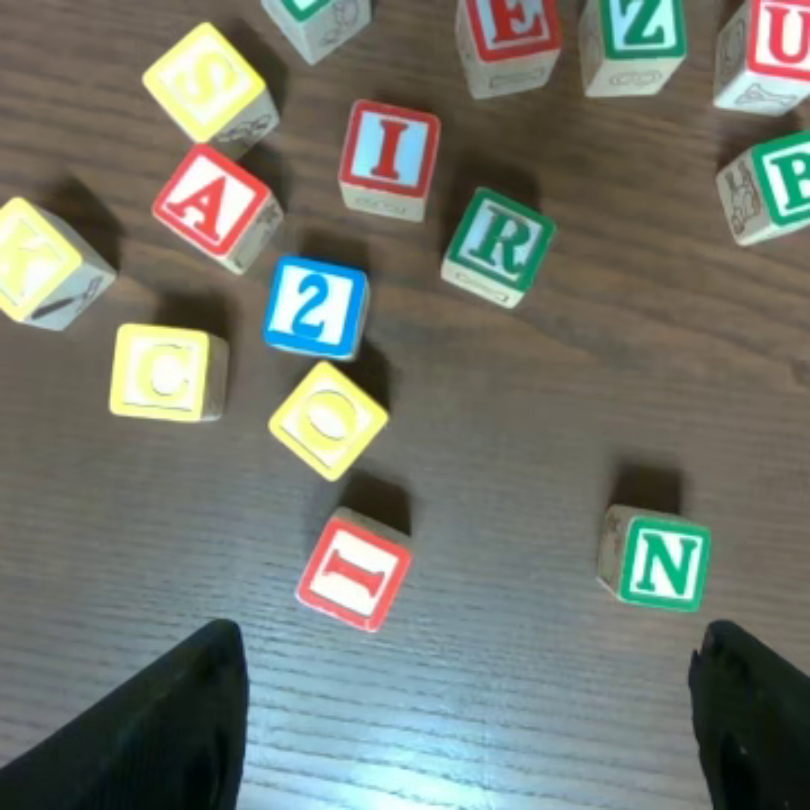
> State whether the cube seen at column 25, row 259 appears left or right of the gripper.
left
> How much left-right adjustment before the fingers are lined up with the yellow block seen at column 201, row 79? (in meters)
left 0.087
> Along the gripper's axis, how far is the yellow block seen at column 201, row 79 ahead of the jaws? (in meters)
0.192
> how far is the cube seen at column 25, row 259 off the gripper line vertically in the hand cam
(in meters)
up 0.011
